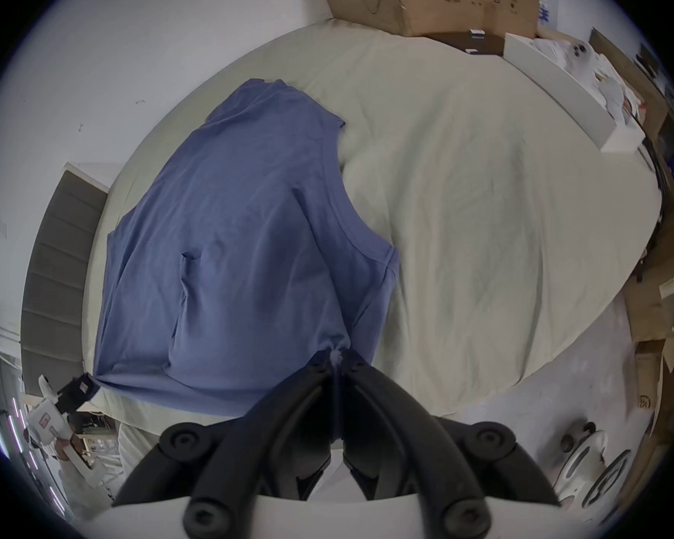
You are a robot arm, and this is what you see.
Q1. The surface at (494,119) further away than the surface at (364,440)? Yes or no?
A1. yes

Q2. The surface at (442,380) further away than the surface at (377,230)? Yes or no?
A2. no

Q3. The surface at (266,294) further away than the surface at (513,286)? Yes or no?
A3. yes

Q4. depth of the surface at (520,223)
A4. 14.0cm

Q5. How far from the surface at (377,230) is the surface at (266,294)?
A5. 11.1cm

